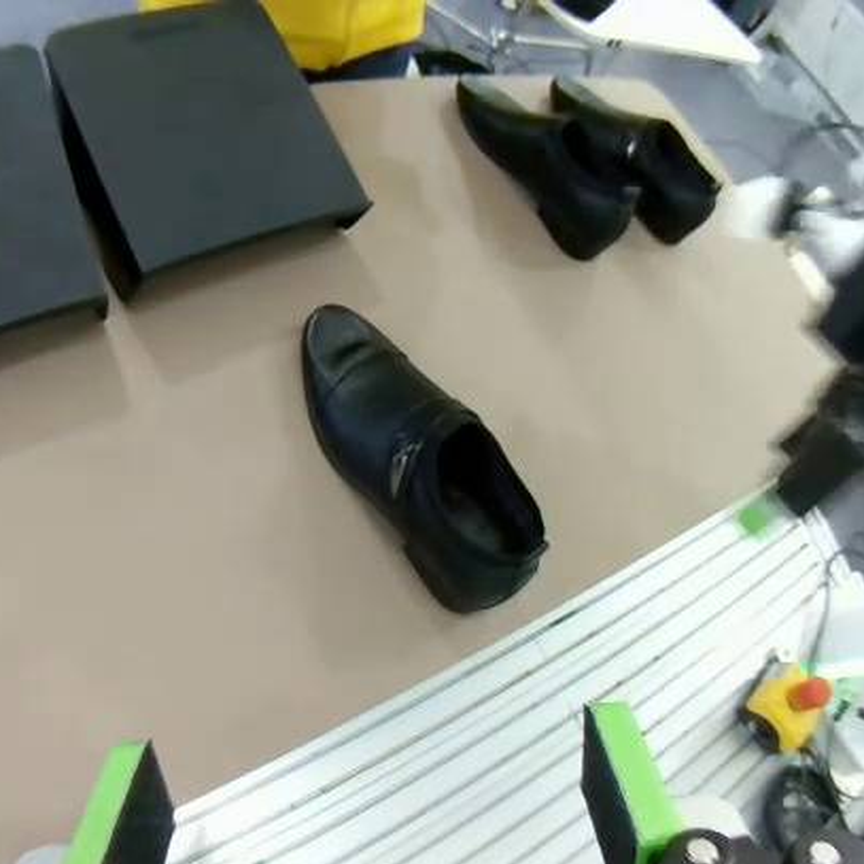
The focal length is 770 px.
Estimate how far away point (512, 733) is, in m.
0.71
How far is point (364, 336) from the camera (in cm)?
60.6
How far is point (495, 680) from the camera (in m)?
0.73
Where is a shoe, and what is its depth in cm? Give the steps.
Location: (423, 455)
Edges: (361, 494), (470, 409)
Size in pixels = sqrt((470 - 361)**2 + (494 - 409)**2) = 138 px
Actual size ~ 10.2 cm
Depth = focal length * actual size / size in pixels = 770 * 10.2 / 138 = 56.9 cm
